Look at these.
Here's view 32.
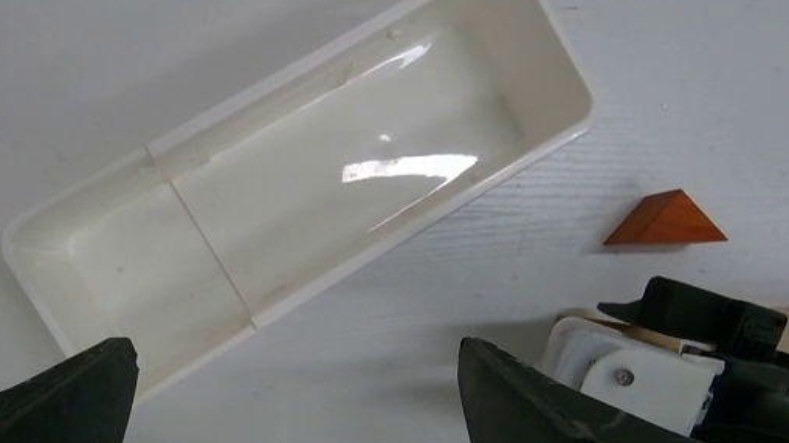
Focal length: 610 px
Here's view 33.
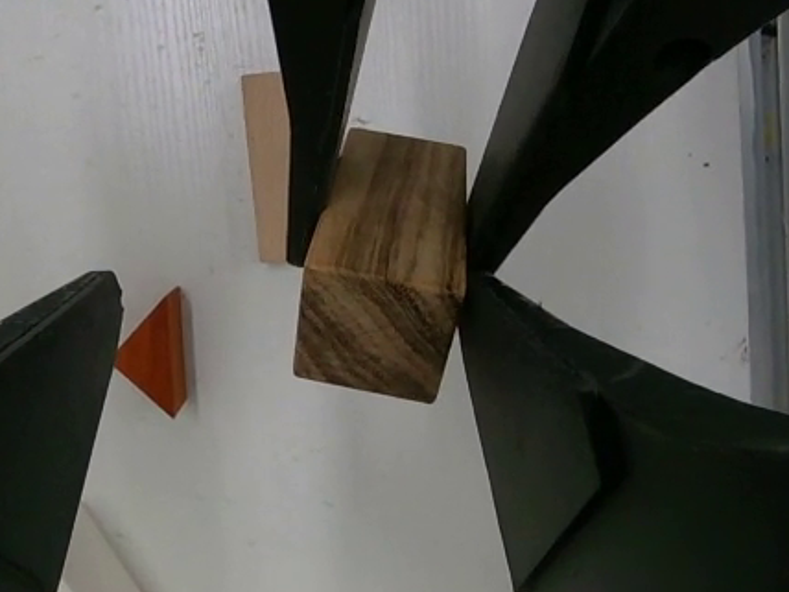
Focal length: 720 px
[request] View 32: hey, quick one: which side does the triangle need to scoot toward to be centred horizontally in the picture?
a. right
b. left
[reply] b
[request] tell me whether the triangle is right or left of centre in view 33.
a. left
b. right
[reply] a
